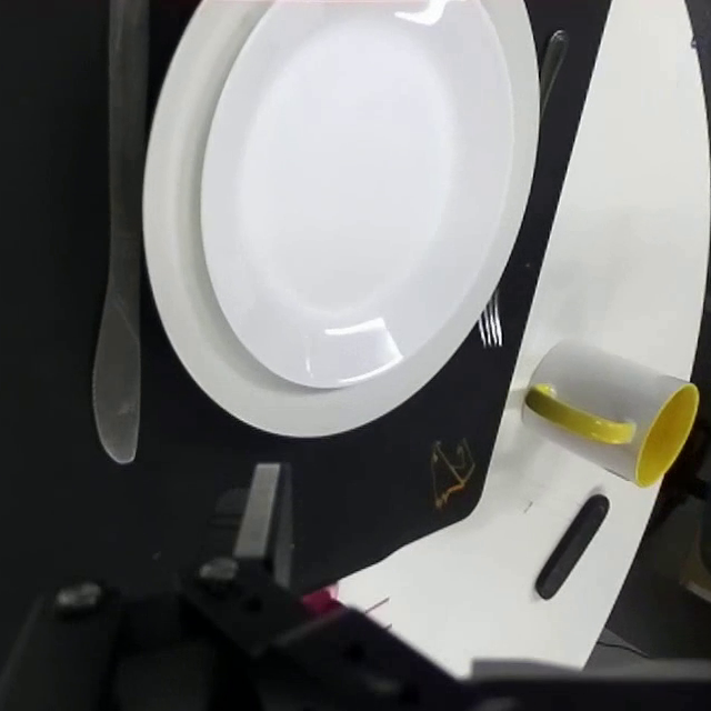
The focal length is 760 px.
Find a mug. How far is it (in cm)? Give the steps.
Pixel: (622, 382)
Edges: (534, 369), (683, 444)
Size in the image = sqrt((683 - 534)^2 + (444 - 369)^2) = 167 px
Physical size ≈ 12.6 cm
Distance = focal length * physical size / size in the image = 760 * 12.6 / 167 = 57.3 cm
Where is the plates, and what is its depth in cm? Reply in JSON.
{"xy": [357, 188], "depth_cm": 36.4}
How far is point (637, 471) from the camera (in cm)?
52.0
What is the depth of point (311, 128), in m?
0.330
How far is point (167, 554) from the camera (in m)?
0.381
